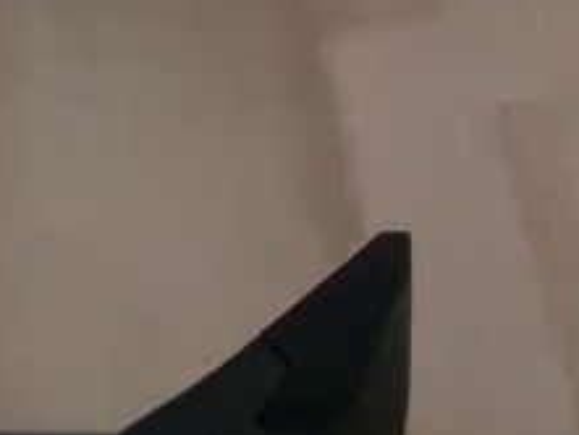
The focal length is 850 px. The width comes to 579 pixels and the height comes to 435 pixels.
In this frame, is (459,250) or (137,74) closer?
(459,250)

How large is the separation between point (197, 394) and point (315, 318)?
16 millimetres

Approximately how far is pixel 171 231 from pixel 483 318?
92 millimetres

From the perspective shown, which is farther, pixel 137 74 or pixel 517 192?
pixel 137 74

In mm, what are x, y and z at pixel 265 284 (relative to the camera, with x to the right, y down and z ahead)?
(-6, 18, 247)

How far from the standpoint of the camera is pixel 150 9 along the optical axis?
273 mm

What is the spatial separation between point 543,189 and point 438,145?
3.4 cm

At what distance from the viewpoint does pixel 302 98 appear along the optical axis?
0.260m

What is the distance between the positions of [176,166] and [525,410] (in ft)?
0.399

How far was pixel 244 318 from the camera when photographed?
0.245 meters

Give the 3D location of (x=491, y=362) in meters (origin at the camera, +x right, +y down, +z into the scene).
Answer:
(0.056, 0.040, 0.234)

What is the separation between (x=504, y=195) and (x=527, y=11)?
62 mm

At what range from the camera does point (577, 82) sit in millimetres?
251

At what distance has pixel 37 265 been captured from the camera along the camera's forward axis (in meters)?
0.256

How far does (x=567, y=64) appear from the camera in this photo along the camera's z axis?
0.253 m

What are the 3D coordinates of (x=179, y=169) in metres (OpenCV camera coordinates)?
(-0.031, -0.015, 0.259)

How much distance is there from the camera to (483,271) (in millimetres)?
241

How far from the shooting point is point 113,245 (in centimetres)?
25.5

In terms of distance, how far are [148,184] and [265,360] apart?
0.190 meters

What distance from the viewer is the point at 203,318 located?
24.6 cm
